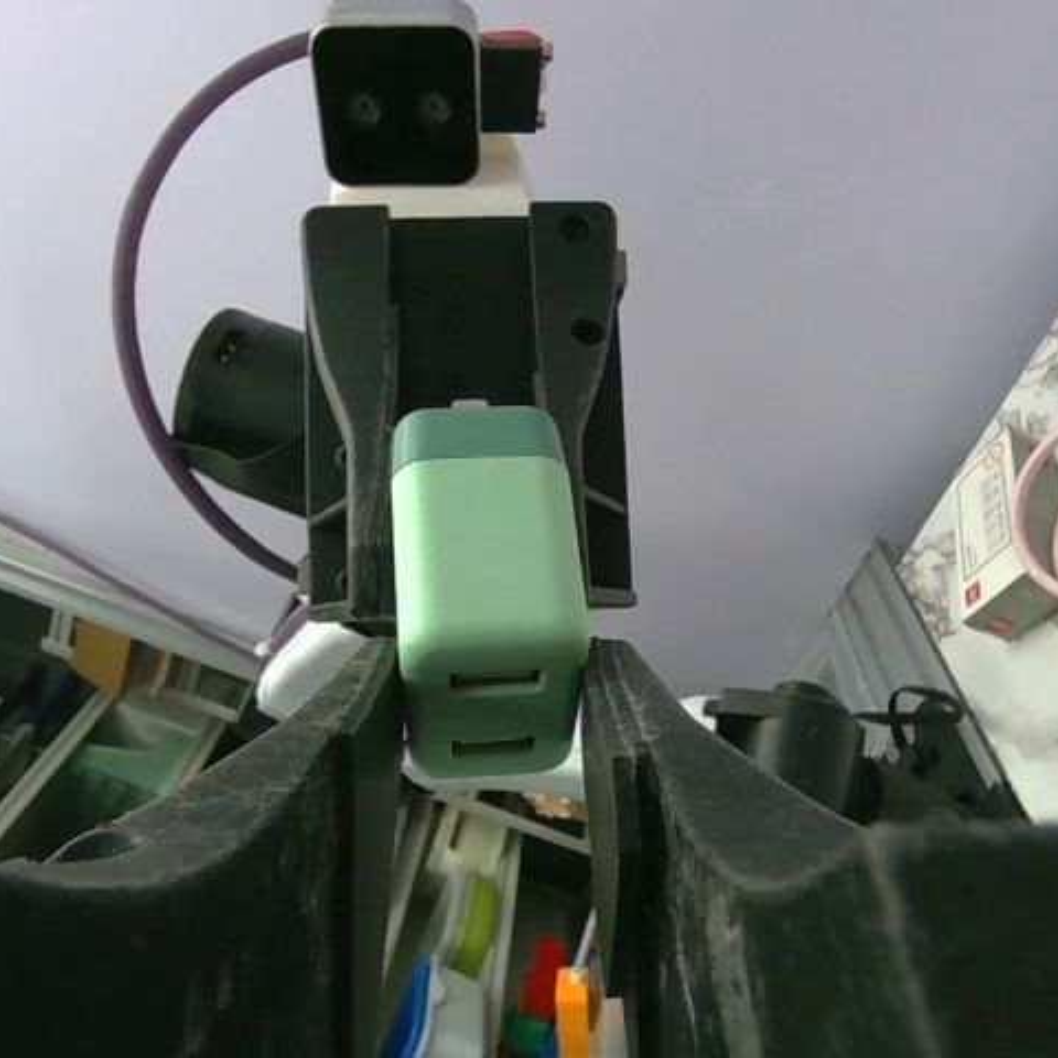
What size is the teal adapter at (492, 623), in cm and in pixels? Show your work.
Physical size: about 5.5 cm
Endpoints: (480, 407), (501, 772)
Apparent size = sqrt((501 - 480)^2 + (772 - 407)^2) = 366 px
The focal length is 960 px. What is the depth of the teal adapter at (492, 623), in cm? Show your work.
Distance from the camera = focal length * physical size / apparent size = 960 * 5.5 / 366 = 14.4 cm
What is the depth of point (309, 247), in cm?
22.4
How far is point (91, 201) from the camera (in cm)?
68.4
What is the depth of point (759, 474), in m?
0.741
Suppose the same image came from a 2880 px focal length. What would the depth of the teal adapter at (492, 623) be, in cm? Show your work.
Distance from the camera = focal length * physical size / apparent size = 2880 * 5.5 / 366 = 43.3 cm
